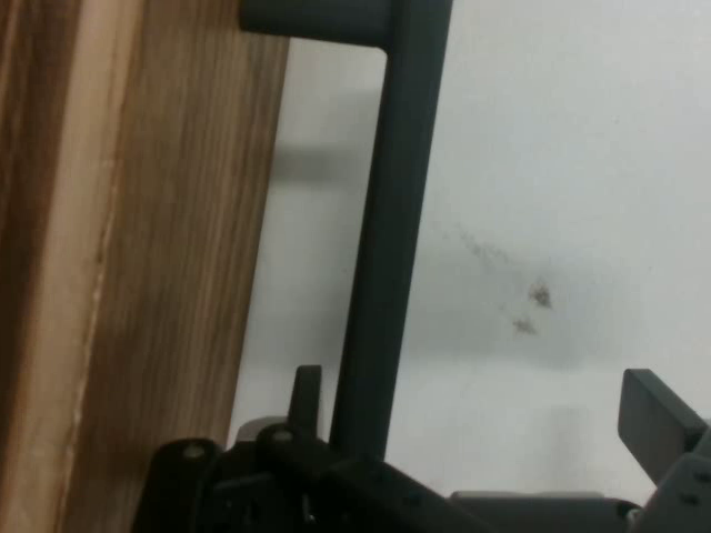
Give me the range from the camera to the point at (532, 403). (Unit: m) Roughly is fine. 0.23
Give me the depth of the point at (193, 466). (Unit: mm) 118
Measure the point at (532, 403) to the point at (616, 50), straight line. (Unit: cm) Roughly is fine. 13
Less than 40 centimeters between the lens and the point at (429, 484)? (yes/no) Yes
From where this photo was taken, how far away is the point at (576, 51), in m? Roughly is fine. 0.24
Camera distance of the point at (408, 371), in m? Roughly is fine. 0.24
